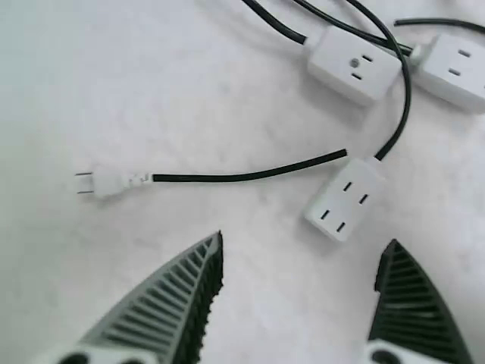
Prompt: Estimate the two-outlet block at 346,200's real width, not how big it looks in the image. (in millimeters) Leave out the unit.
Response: 28

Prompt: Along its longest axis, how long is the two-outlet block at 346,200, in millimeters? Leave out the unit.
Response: 48

